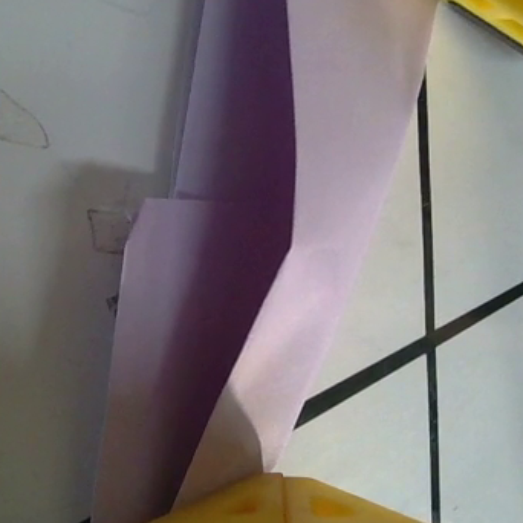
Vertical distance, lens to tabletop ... 6.6 centimeters
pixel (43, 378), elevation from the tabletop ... 0.0 centimeters
